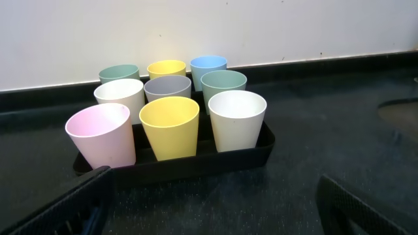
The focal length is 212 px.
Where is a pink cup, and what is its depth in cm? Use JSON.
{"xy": [102, 134], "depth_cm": 22.9}
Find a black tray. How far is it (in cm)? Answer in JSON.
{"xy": [265, 149], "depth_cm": 27.3}
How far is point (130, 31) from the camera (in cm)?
41.5
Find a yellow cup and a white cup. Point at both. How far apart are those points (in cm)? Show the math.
Yellow cup: at (169, 127), depth ~ 23.6 cm
White cup: at (238, 120), depth ~ 24.7 cm
Gap across the image ~ 7.9 cm
Depth gap = 24.7 - 23.6 = 1.1 cm
Distance = sqrt(gap across the image**2 + depth gap**2) = sqrt(7.9**2 + 1.1**2) = 8.0 cm
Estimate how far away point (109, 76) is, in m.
0.423
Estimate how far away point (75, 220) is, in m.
0.081
